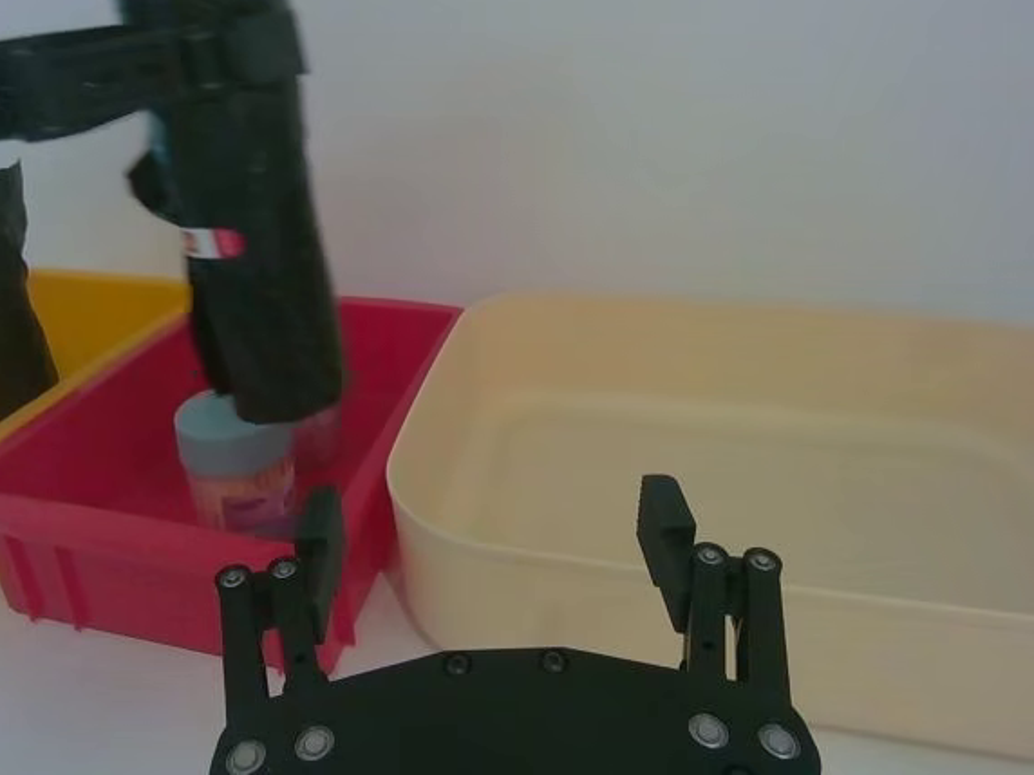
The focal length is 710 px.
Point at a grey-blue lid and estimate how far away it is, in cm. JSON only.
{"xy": [217, 445], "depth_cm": 30.9}
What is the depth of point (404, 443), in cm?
31.4
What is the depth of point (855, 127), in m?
0.430
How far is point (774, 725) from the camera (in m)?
0.103
